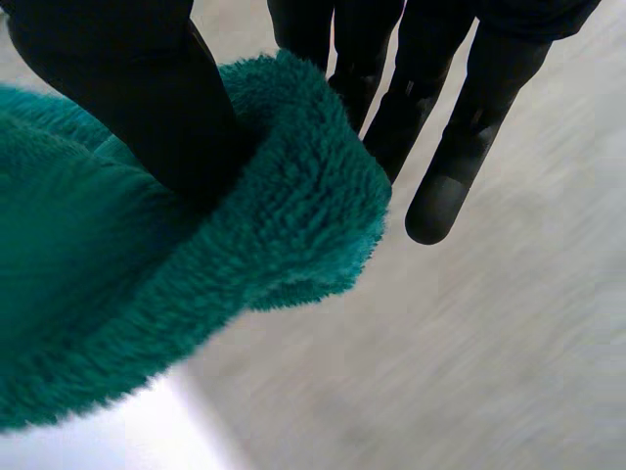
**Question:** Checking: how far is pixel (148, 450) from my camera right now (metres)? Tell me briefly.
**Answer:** The depth is 0.414 m.

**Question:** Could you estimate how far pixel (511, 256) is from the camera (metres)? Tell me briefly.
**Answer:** About 0.559 m from the camera.

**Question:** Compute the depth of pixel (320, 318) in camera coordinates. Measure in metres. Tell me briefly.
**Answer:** The camera is 0.575 m from pixel (320, 318).

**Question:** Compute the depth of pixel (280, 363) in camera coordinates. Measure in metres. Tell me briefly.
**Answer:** The camera is 0.571 m from pixel (280, 363).

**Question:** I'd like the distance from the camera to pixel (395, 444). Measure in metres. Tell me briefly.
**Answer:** I'd estimate 0.535 m.

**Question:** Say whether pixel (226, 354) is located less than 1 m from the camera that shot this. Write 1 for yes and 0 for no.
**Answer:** 1

